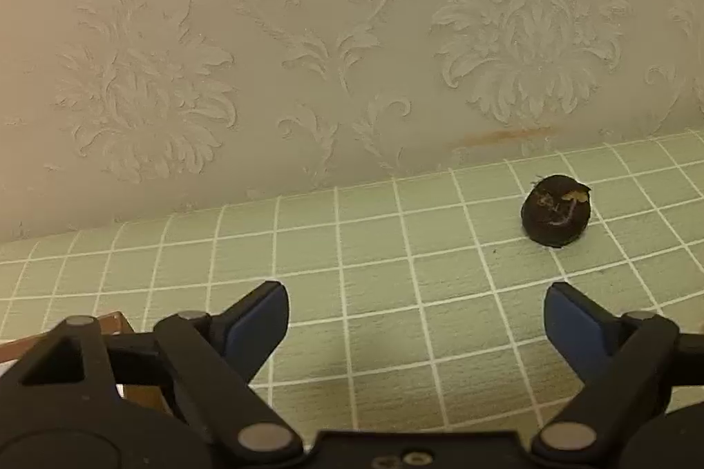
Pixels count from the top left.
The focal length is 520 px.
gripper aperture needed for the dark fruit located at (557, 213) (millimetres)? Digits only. 36
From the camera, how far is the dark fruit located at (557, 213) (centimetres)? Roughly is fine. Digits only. 27
